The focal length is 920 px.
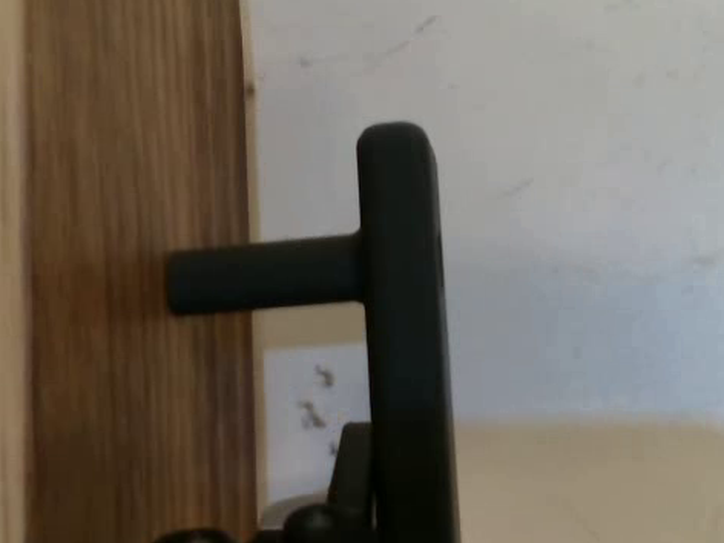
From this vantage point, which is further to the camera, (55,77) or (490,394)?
(490,394)

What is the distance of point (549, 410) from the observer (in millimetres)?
239

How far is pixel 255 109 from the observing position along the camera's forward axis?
26.8 cm

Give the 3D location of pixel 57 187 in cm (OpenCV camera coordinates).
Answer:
(-5.2, -1.4, 16.2)

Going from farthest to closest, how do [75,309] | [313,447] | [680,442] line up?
[313,447] → [680,442] → [75,309]

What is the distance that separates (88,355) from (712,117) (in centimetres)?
16.6

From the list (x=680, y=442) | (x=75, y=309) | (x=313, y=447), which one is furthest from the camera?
(x=313, y=447)

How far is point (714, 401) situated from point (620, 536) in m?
0.04

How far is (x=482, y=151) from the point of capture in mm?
251

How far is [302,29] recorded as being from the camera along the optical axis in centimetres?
26.8

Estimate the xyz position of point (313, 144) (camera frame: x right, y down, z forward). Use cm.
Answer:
(-1.4, -3.6, 26.2)

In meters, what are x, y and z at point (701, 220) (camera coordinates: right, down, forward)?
(0.088, -0.013, 0.236)

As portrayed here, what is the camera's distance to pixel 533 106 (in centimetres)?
25.0

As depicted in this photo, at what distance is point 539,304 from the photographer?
0.796ft

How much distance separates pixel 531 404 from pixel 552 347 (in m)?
0.02

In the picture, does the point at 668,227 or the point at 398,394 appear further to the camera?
the point at 668,227

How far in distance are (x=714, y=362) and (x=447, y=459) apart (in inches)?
3.98

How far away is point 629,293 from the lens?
0.780ft

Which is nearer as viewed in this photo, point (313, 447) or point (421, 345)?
point (421, 345)

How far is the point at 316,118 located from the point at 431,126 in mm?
33

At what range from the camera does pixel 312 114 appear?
0.865 feet

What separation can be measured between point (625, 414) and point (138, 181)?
0.433ft

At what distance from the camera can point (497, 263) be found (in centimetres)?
24.6
